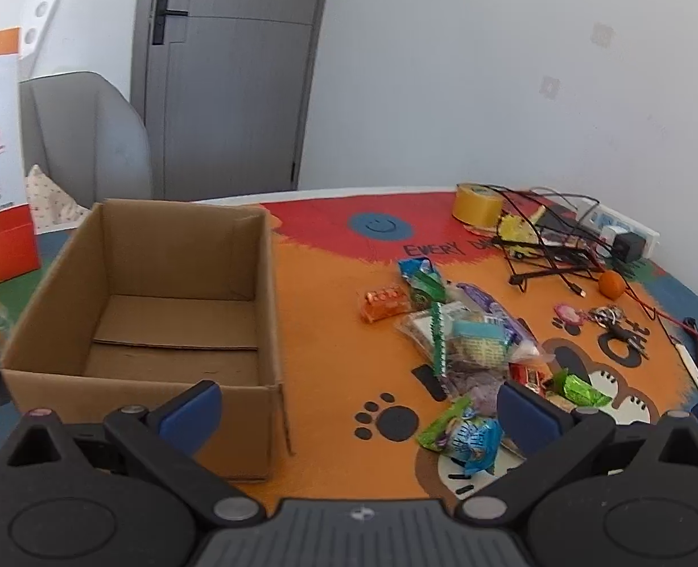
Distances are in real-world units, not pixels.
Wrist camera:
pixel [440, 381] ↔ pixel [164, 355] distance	226 mm.
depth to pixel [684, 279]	670 mm.
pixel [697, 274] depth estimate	644 mm.
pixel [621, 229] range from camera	663 mm.
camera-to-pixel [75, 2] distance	1165 mm.
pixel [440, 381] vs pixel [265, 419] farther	Pixel [440, 381].
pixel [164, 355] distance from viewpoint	315 mm.
